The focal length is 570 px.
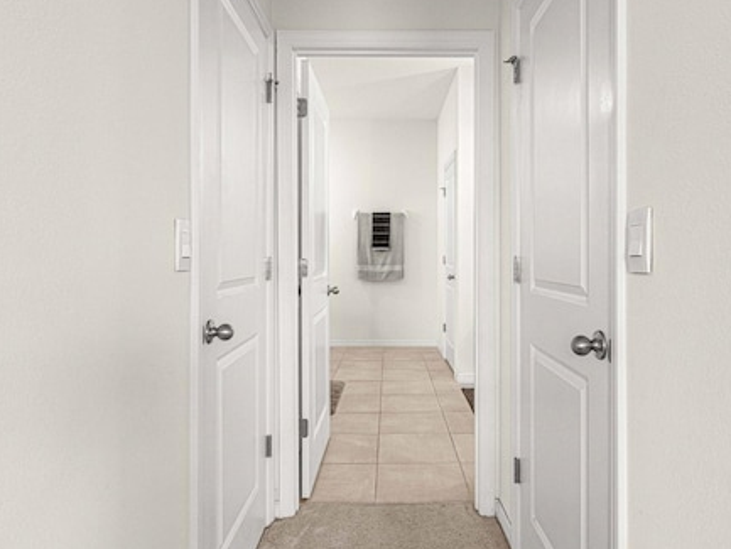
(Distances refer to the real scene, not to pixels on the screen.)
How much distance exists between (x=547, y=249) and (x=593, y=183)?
377 mm

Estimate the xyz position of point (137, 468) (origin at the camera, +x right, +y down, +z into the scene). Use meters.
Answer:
(-0.44, 0.38, 1.16)

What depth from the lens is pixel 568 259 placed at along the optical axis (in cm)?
145

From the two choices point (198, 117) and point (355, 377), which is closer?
point (198, 117)

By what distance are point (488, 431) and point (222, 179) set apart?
4.72 ft

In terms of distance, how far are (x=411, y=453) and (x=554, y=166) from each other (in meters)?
1.97

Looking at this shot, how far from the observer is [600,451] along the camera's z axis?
1263 millimetres

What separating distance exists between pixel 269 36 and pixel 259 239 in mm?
802

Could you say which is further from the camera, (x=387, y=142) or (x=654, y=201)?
(x=387, y=142)

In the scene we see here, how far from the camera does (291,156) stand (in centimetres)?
227

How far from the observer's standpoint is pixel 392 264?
637cm

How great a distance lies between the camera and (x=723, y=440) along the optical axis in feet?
2.64

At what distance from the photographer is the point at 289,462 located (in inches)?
92.0

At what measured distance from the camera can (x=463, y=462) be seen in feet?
9.55

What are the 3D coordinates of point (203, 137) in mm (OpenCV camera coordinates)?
(-404, -344, 1447)

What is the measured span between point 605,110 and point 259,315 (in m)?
1.36

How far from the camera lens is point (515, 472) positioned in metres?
2.00

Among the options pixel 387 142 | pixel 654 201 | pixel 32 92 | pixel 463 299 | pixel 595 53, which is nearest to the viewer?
pixel 32 92

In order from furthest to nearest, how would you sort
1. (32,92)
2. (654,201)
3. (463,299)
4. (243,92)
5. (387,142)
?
(387,142) → (463,299) → (243,92) → (654,201) → (32,92)

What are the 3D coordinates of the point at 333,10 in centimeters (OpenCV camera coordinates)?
(-13, -106, 226)

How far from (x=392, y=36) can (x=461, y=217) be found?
8.09 feet

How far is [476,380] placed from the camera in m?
2.33

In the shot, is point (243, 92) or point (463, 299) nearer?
point (243, 92)
